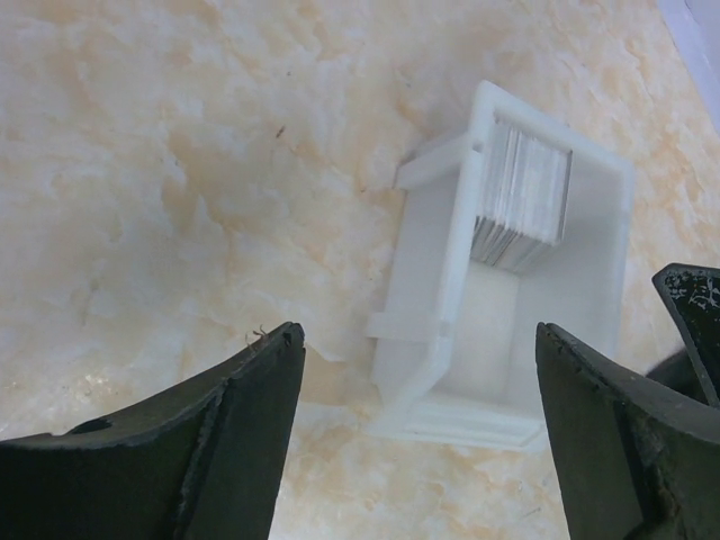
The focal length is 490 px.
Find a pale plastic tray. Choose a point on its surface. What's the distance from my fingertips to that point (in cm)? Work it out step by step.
Where the fingertips would meet: pixel (417, 333), depth: about 14.9 cm
Pale plastic tray: pixel (453, 326), depth: about 21.6 cm
Forward = object depth - fingertip depth = 21.6 - 14.9 = 6.7 cm
Right of the fingertips: about 1.6 cm
Down from the fingertips: about 0.6 cm
Straight-line distance = sqrt(forward^2 + right^2 + down^2) = sqrt(6.7^2 + 1.6^2 + 0.6^2) = 6.9 cm
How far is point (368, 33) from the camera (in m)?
0.295
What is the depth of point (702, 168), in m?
0.479
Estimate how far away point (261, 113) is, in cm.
25.8
